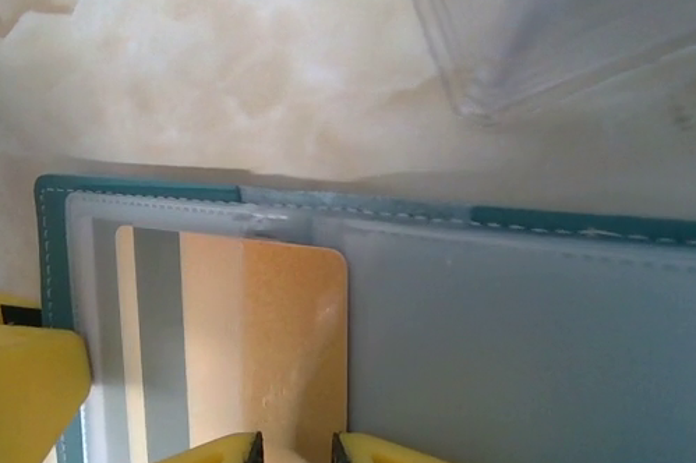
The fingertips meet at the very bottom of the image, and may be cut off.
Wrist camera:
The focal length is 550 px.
Query: What's the approach-axis offset to the orange card seen at [268, 345] from the fingertips?
Result: Approx. 1.7 cm.
Query: The orange card seen at [268, 345] is the target. How far do I shift sideways and vertically to align?
Result: Left: 0.6 cm; up: 1.2 cm.
